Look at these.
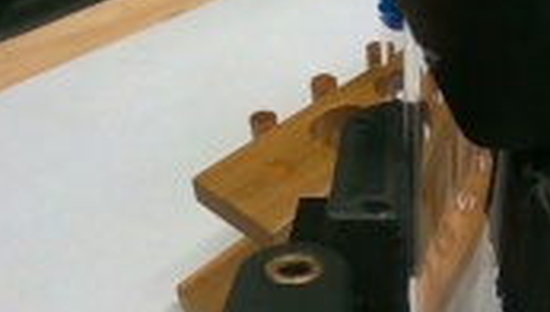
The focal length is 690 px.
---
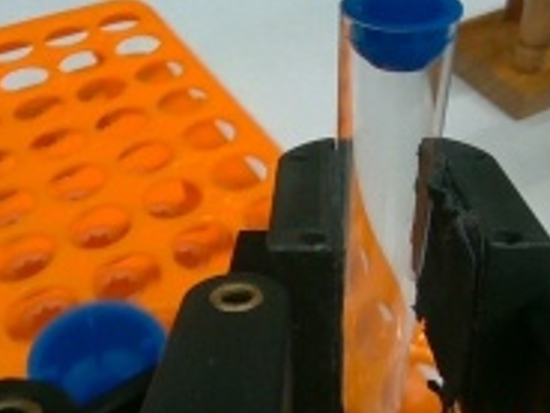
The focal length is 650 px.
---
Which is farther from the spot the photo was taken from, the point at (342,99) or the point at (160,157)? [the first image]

It would be the point at (160,157).

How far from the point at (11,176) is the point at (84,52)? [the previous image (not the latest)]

About 152 mm.

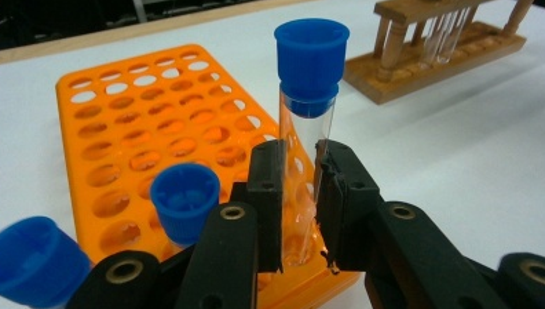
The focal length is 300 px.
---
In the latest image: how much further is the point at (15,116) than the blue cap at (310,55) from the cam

The point at (15,116) sits 223 mm further back.

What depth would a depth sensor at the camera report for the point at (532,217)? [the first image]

Close to 73 mm.

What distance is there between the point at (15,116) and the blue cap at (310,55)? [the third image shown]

Best guess: 336 mm.

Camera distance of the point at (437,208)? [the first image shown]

Around 80 mm.

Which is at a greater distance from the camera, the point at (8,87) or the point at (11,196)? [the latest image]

The point at (8,87) lies farther out.

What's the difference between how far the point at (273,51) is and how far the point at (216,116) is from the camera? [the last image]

By about 169 mm.

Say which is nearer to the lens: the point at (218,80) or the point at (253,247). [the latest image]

The point at (253,247) is the nearer one.

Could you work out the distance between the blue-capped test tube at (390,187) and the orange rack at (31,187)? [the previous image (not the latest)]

Estimated: 156 mm.

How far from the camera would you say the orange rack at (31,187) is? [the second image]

Close to 205 mm.

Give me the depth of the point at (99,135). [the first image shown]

The camera is 376 mm from the point at (99,135).

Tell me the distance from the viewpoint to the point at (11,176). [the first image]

That's 358 mm.

